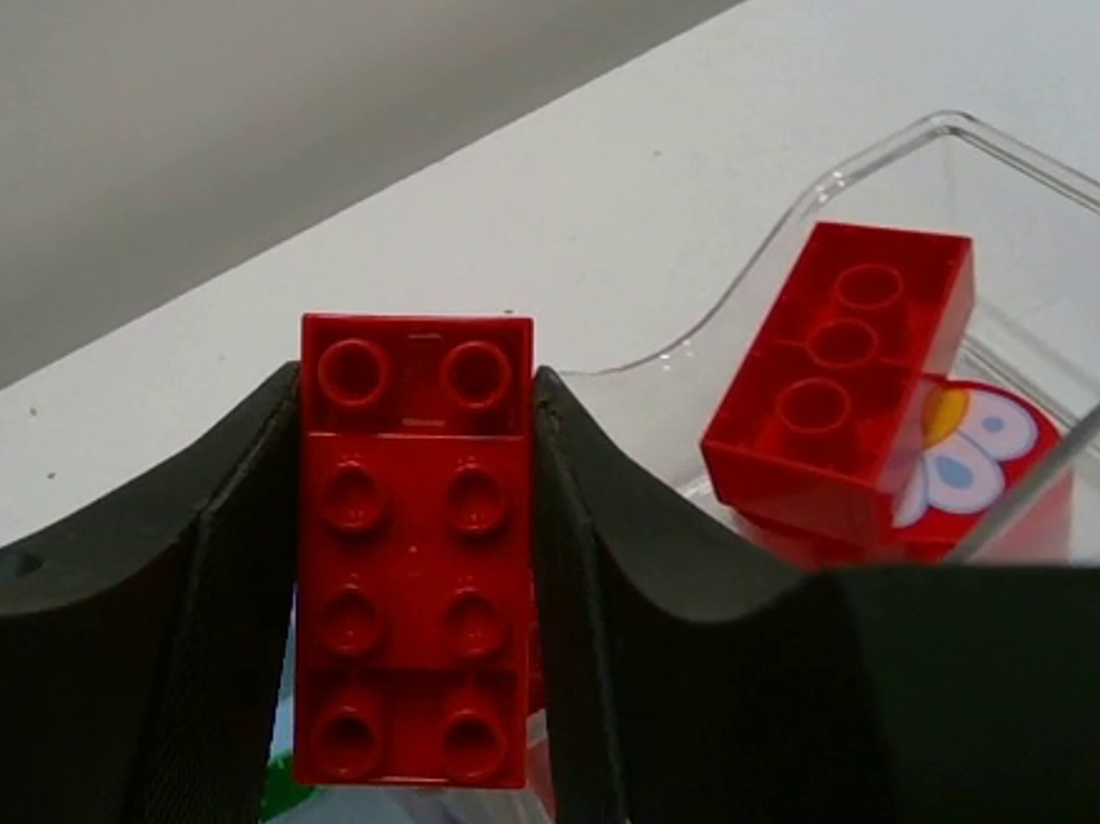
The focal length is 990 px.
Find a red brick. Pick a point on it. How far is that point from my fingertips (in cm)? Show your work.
Where the fingertips would meet: at (417, 392), depth ~ 14.9 cm
Red brick: at (414, 647), depth ~ 12.4 cm
Ahead = object depth - fingertip depth = 12.4 - 14.9 = -2.5 cm
Right of the fingertips ~ 0.1 cm
Down from the fingertips ~ 3.0 cm
Total distance = sqrt(ahead**2 + right**2 + down**2) = sqrt((-2.5)**2 + 0.1**2 + 3.0**2) = 3.9 cm
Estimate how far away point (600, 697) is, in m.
0.070
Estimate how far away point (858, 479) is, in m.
0.164
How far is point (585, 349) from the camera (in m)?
0.291
